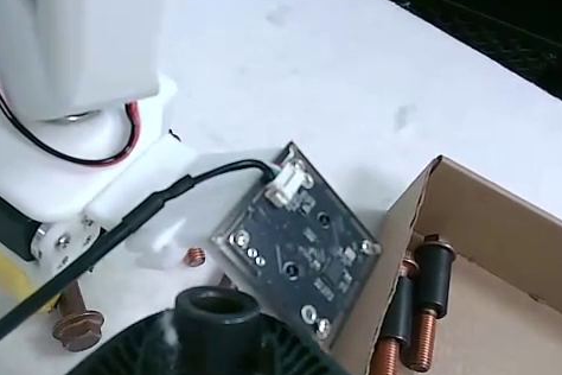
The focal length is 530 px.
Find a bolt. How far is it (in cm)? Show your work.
Pixel: (76, 330)
Edge pixels: (53, 336), (88, 310)
Apparent span = √((88 − 53)² + (336 − 310)²) = 44 px
Real span ≈ 1.6 cm
Depth = focal length × real span / apparent span = 530 × 1.6 / 44 = 19.3 cm
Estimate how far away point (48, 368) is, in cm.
21.3
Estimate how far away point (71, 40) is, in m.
0.119
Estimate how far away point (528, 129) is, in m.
0.389
